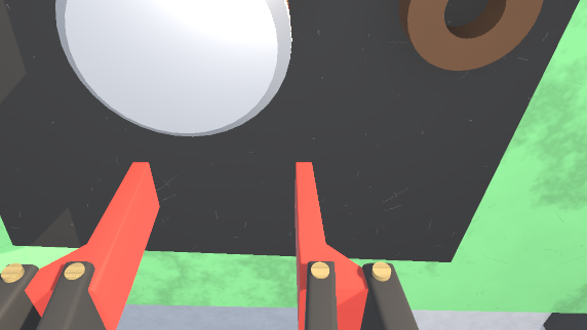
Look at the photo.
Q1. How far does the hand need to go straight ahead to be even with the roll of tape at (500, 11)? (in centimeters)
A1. about 11.0 centimeters

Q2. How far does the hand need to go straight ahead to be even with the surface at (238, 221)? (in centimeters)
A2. about 12.0 centimeters

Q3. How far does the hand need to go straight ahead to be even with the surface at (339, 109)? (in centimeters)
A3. about 12.3 centimeters

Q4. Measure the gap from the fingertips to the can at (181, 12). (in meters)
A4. about 0.062 meters

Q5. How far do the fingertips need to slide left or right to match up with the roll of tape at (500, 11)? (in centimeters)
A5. 13.7 centimeters to the right

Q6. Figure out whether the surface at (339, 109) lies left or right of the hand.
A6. right

